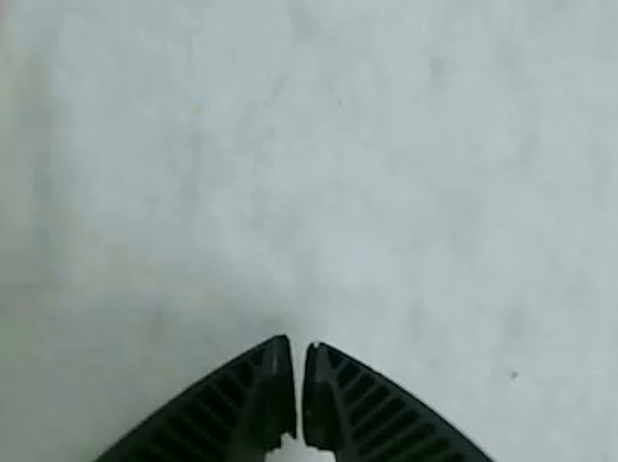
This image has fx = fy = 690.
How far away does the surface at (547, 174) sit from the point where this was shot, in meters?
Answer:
Roughly 0.187 m from the viewpoint.
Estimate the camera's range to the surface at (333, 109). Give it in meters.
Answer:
The surface at (333, 109) sits about 0.175 m away.
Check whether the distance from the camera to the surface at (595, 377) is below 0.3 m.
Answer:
Yes
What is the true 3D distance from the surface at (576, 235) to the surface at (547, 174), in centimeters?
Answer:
They're about 1.9 cm apart.
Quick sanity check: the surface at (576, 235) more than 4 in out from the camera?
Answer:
Yes
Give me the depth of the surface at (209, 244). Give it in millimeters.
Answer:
It's 166 mm away.
